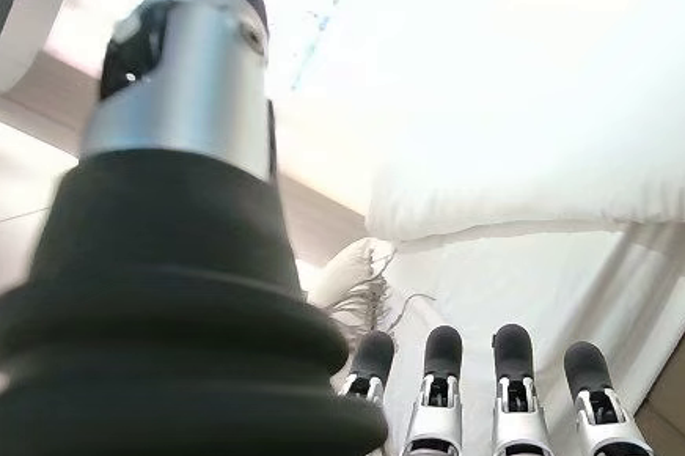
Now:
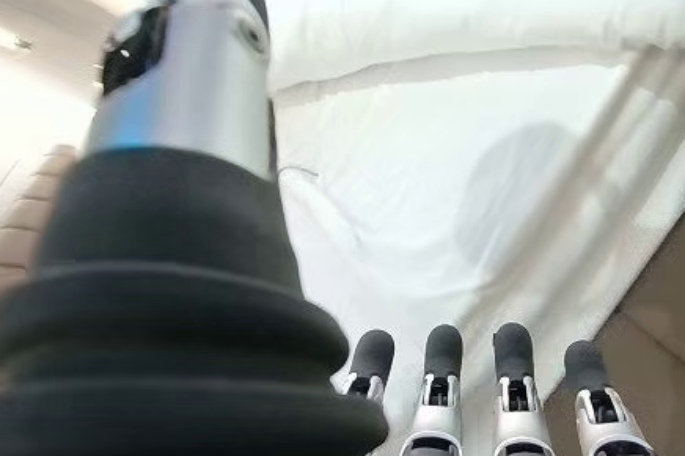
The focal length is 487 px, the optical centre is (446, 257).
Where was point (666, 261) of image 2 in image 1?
[680, 365]
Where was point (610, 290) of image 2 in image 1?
[638, 386]
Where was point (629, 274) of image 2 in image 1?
[652, 374]
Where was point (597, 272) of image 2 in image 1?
[625, 371]
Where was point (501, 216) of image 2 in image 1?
[548, 325]
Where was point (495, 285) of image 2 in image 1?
[544, 375]
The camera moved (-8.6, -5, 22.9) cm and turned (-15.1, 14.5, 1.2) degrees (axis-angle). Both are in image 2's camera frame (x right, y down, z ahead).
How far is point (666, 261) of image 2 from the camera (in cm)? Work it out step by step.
In image 1: (680, 365)
Lens distortion: small
Corrected for the turn = (680, 365) rotated by (15.1, -14.5, -1.2) degrees = (539, 228)
Shift in x = 539 − 666 = -127 px
Pixels from centre = 539 − 446 = 93 px
Depth = (focal length × move right − pixels from centre × move ahead) ÷ shift = (487 × (-8.6) − 93 × 22.9) ÷ (-127) = (-4188.2 − 2129.7) ÷ (-127) = -6317.9 ÷ (-127) = 49.7 cm
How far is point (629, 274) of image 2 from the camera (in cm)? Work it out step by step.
In image 1: (652, 374)
Lens distortion: small
Corrected for the turn = (652, 374) rotated by (15.1, -14.5, -1.2) degrees = (515, 237)
Shift in x = 515 − 629 = -114 px
Pixels from centre = 515 − 446 = 69 px
Depth = (focal length × move right − pixels from centre × move ahead) ÷ shift = (487 × (-8.6) − 69 × 22.9) ÷ (-114) = (-4188.2 − 1580.1) ÷ (-114) = -5768.3 ÷ (-114) = 50.6 cm
